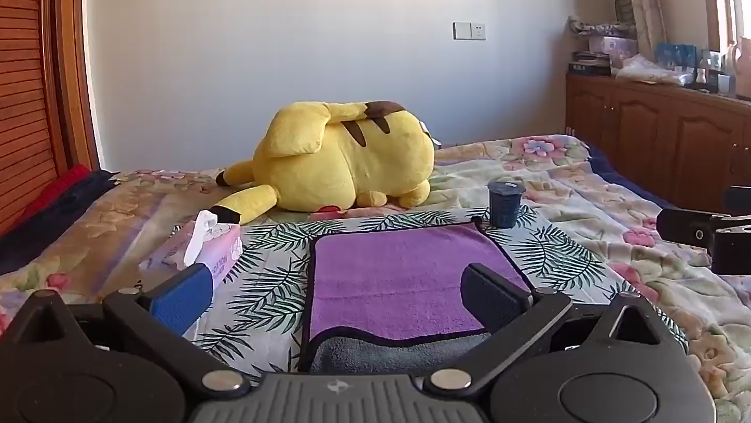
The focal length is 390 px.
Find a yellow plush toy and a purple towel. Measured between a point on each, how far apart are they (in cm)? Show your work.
Yellow plush toy: pixel (342, 156), depth ≈ 78.8 cm
Purple towel: pixel (392, 285), depth ≈ 48.1 cm
Gap in the image plane ≈ 19.1 cm
Depth gap = 78.8 - 48.1 = 30.7 cm
Total distance = √(gap in the image plane² + depth gap²) = √(19.1² + 30.7²) = 36.2 cm
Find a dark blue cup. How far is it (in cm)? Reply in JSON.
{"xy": [504, 193], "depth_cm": 61.2}
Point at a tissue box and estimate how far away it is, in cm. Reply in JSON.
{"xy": [221, 247], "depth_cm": 50.5}
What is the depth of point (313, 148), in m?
0.750
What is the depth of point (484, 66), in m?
1.770
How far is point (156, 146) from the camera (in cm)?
179.8
